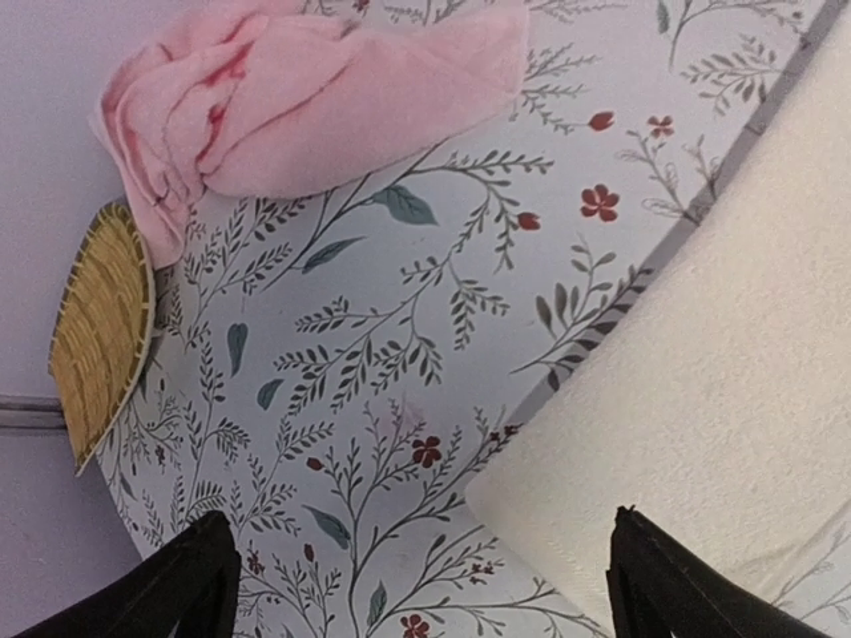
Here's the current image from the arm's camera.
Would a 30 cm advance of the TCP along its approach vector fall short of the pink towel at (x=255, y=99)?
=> no
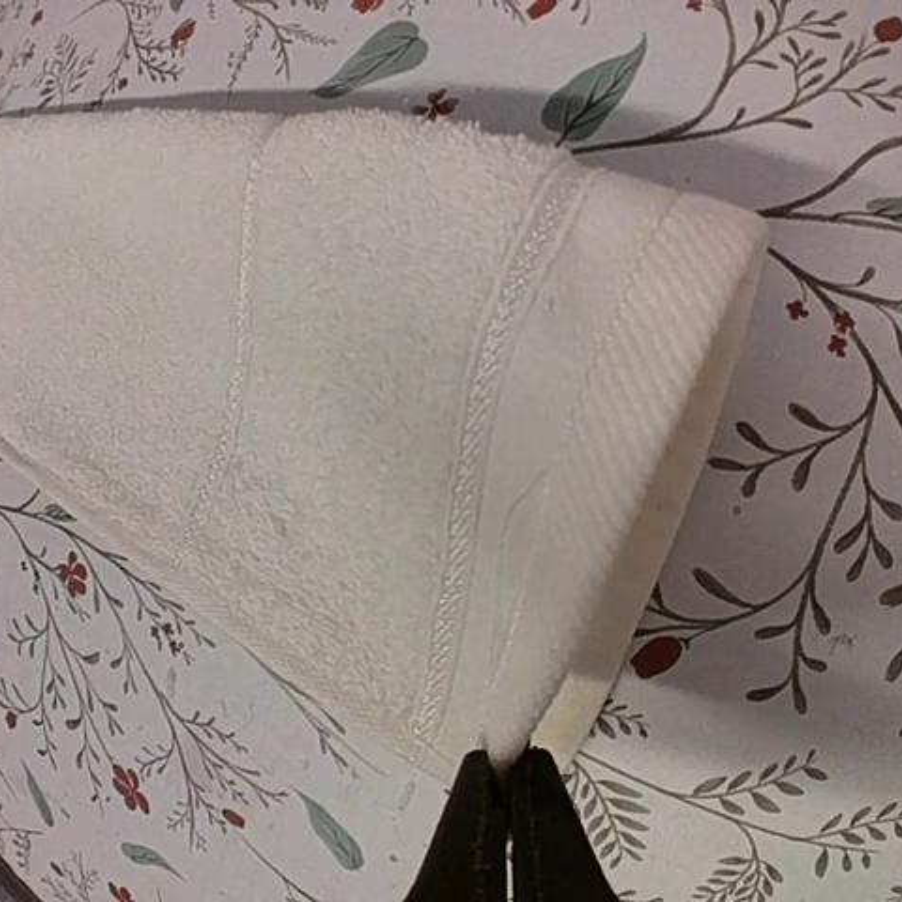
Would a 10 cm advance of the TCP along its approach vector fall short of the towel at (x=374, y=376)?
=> no
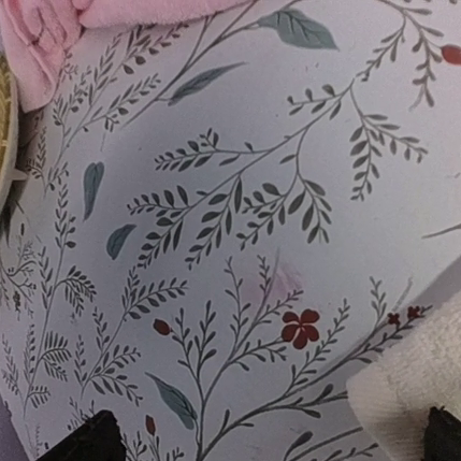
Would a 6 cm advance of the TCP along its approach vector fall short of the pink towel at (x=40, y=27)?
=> yes
